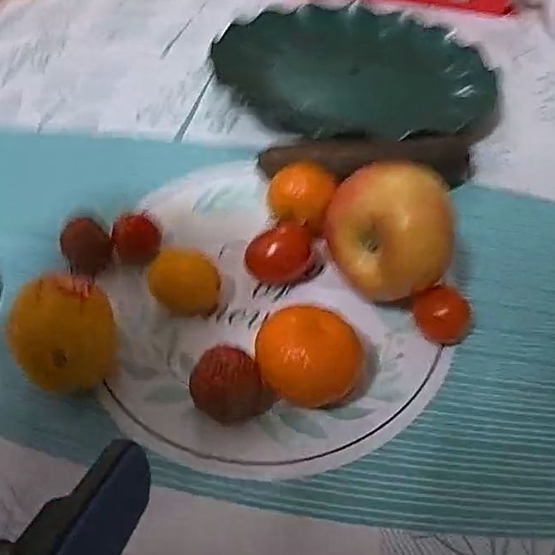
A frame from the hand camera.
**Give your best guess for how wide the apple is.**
roughly 6.1 centimetres

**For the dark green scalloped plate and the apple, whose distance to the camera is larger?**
the dark green scalloped plate

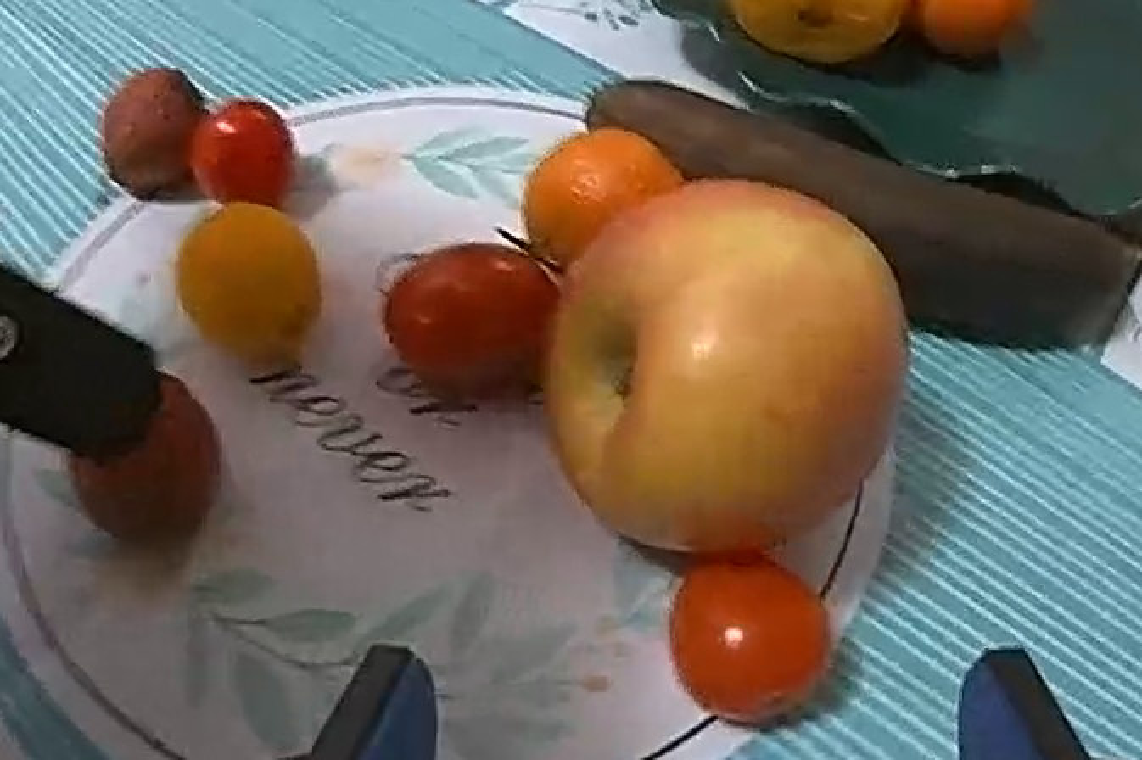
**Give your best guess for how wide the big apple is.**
roughly 6.0 centimetres

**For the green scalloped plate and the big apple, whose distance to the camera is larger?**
the green scalloped plate

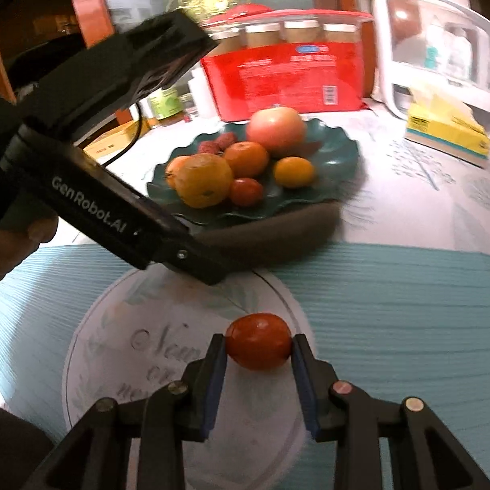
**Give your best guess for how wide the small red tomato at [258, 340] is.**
roughly 3.2 centimetres

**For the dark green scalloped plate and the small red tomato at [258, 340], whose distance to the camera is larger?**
the dark green scalloped plate

